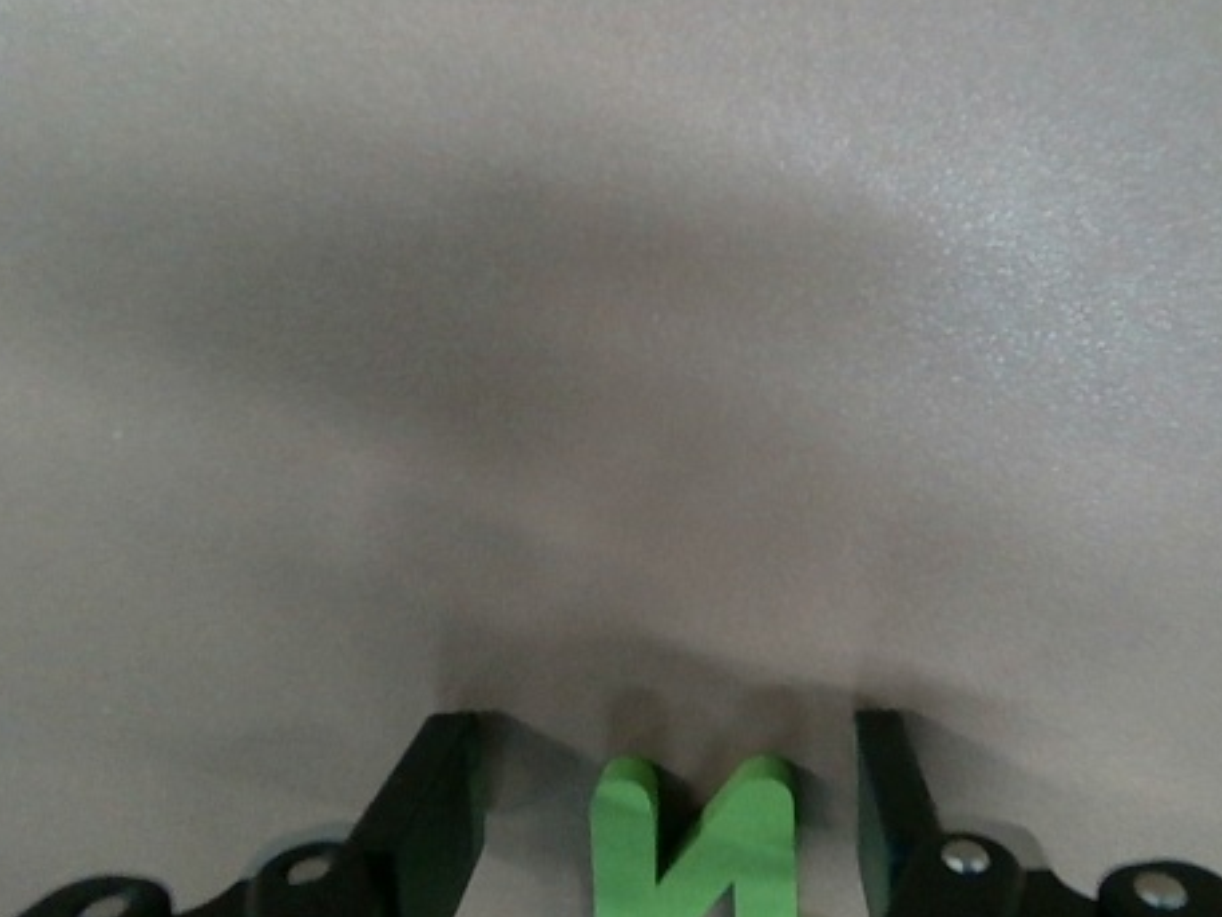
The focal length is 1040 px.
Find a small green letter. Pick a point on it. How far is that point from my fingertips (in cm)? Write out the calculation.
Where the fingertips would meet: at (665, 755), depth ~ 16.4 cm
Small green letter: at (742, 848), depth ~ 14.6 cm
Ahead = object depth - fingertip depth = 14.6 - 16.4 = -1.8 cm
Right of the fingertips ~ 1.2 cm
Down from the fingertips ~ 0.7 cm
Straight-line distance = sqrt(ahead**2 + right**2 + down**2) = sqrt((-1.8)**2 + 1.2**2 + 0.7**2) = 2.3 cm
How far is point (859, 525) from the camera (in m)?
0.148
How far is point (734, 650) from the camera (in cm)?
15.0
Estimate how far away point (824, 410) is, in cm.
14.6
